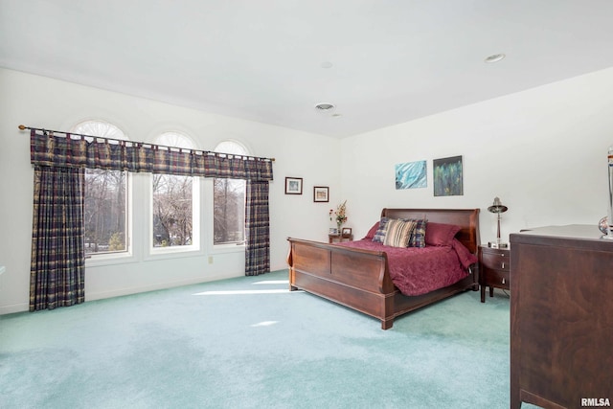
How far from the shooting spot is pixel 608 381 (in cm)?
136

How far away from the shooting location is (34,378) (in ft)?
6.89

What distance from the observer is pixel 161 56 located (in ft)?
9.97

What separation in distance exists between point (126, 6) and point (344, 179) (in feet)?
15.7

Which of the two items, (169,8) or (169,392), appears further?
(169,8)

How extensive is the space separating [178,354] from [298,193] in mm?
3806

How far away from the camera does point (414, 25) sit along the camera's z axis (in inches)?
99.0

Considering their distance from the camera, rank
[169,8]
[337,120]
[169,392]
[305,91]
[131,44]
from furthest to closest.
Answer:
[337,120] > [305,91] > [131,44] > [169,8] > [169,392]

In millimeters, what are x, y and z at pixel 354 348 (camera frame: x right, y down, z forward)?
(409, 1214, 2557)

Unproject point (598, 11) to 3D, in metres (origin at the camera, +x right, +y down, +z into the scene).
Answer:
(2.23, -1.47, 2.31)

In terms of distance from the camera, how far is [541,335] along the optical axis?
5.00 feet

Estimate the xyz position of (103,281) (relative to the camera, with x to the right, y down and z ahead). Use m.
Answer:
(-2.61, 0.99, 3.90)

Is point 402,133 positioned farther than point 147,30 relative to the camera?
Yes

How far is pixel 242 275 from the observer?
5.12 m

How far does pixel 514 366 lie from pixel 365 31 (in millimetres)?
2623

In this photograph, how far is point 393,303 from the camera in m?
3.06

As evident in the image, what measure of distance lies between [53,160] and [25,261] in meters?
1.19

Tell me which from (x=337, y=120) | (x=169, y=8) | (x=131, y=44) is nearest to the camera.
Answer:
(x=169, y=8)

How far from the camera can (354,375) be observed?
214 cm

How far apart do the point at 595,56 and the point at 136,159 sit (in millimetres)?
5312

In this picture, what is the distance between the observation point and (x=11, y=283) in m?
3.36

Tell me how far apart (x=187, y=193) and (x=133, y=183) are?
0.78 m

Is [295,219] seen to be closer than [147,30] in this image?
No
